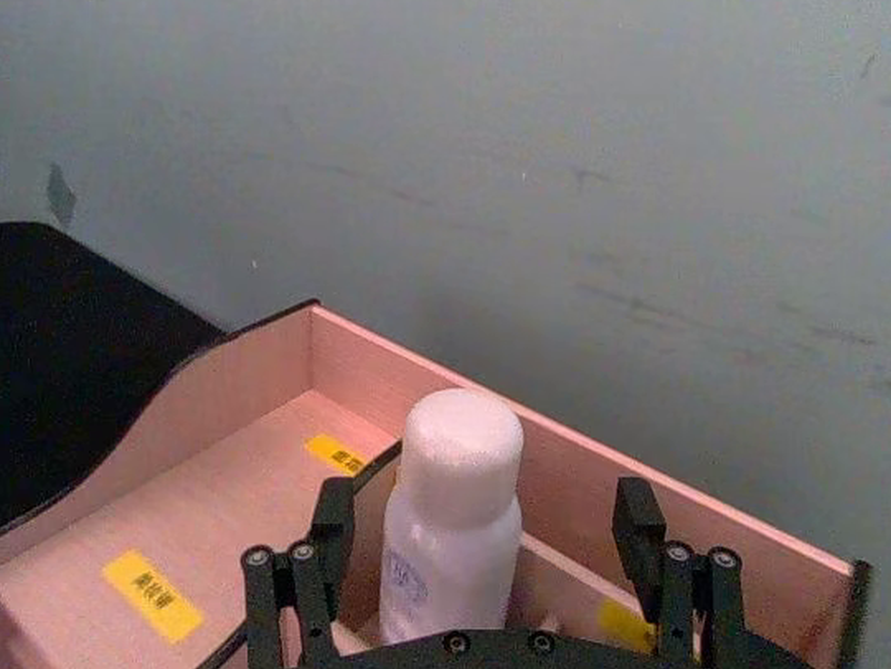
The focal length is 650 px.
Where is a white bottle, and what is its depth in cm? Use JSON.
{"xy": [452, 514], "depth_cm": 18.5}
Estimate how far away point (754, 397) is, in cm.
31.1
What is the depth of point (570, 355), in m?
0.369
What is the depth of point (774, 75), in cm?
26.0
